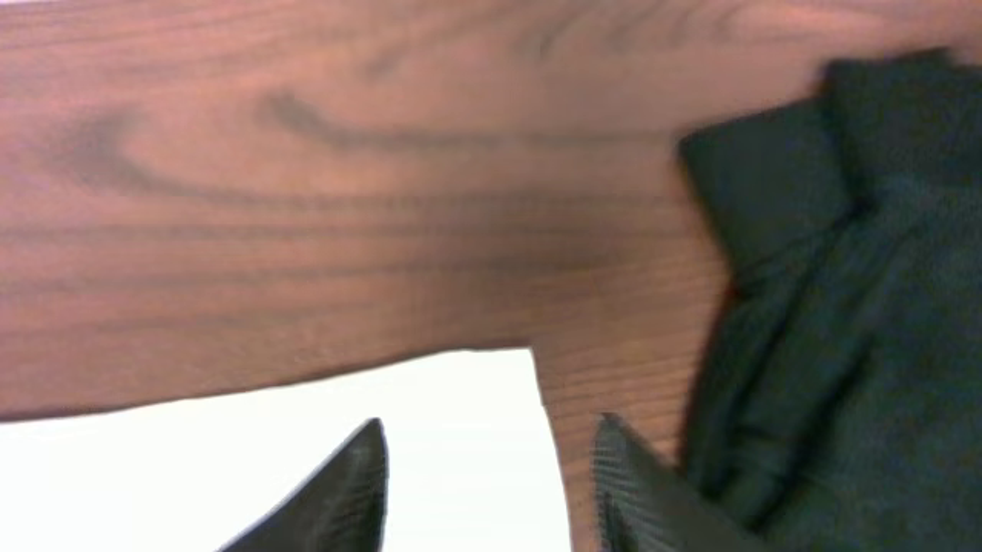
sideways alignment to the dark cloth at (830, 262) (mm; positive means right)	+136
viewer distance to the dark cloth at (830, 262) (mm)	196
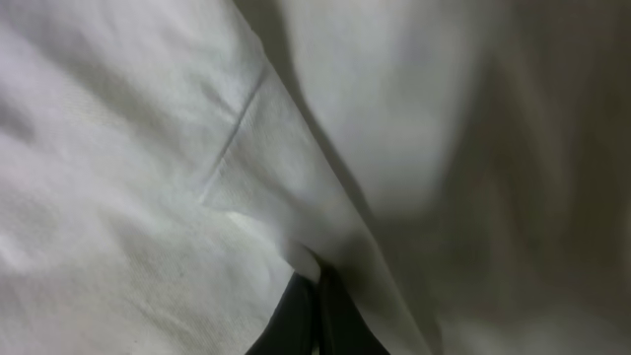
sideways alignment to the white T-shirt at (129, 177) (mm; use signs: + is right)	-50
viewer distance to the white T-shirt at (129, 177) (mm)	87
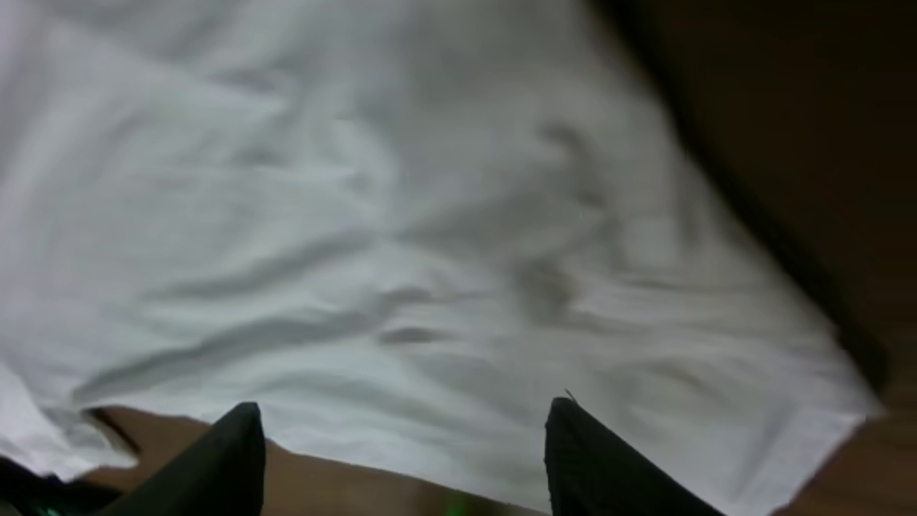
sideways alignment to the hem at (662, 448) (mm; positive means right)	+120
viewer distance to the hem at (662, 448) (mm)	238
